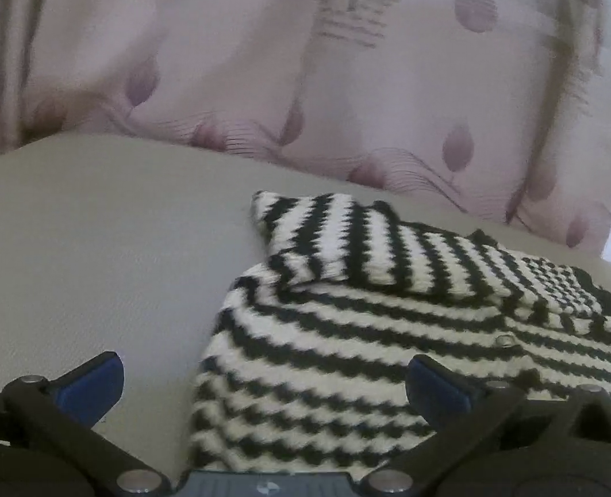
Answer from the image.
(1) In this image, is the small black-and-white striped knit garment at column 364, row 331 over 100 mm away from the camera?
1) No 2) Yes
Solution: 2
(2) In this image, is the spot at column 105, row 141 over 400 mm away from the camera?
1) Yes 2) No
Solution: 1
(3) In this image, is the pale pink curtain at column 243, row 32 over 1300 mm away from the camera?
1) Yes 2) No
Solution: 2
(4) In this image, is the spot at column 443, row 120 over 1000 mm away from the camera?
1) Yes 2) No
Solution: 2
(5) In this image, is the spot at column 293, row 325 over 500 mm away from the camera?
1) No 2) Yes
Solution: 1
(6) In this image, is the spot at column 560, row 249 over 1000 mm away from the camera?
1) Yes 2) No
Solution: 2
